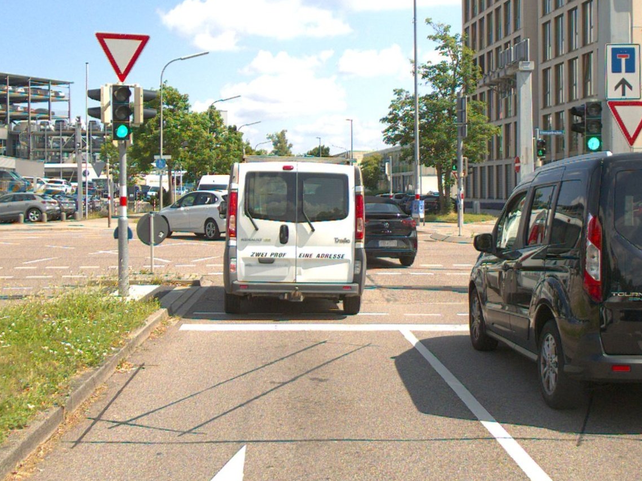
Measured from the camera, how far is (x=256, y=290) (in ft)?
36.7

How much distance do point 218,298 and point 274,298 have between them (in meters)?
2.39

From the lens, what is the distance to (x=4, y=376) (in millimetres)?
6731

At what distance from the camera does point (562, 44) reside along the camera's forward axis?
223 ft

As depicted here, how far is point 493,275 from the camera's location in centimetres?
888

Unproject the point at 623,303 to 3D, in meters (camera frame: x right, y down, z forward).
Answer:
(1.99, 0.39, 6.00)

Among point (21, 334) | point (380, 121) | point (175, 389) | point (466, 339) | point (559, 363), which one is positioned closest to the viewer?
point (559, 363)

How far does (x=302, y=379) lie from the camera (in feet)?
25.2

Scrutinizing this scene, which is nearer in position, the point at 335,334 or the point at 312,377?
the point at 312,377

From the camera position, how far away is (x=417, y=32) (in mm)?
46576

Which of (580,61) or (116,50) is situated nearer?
(116,50)

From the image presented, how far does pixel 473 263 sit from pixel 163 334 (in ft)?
39.9

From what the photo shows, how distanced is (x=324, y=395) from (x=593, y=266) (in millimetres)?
2258

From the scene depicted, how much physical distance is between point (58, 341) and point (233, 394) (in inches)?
87.8

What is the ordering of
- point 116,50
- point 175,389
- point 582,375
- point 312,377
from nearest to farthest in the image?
point 582,375 < point 175,389 < point 312,377 < point 116,50

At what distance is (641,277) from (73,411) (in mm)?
3931

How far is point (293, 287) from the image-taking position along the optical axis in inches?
440

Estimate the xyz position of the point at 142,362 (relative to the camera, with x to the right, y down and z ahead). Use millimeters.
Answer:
(-1646, 1074, 8429)

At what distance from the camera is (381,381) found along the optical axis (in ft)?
25.1

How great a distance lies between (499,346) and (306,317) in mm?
3176

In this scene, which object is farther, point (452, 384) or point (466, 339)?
point (466, 339)

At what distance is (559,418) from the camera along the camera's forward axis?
252 inches

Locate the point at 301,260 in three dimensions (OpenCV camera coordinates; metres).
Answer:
(-0.24, 0.24, 11.29)
